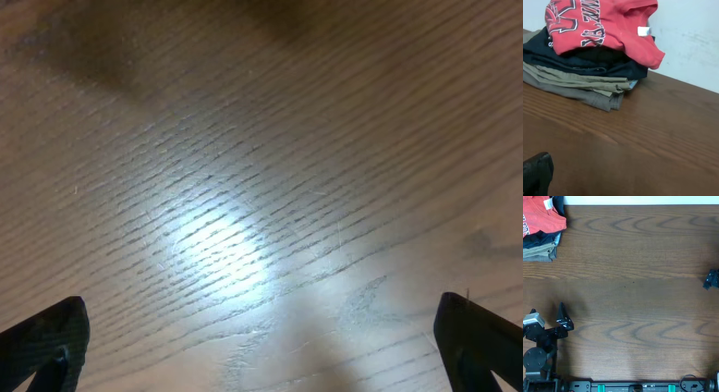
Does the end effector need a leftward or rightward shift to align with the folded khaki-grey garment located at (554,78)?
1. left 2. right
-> 1. left
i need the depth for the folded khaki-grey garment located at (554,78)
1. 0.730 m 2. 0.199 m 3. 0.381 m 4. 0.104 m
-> 3. 0.381 m
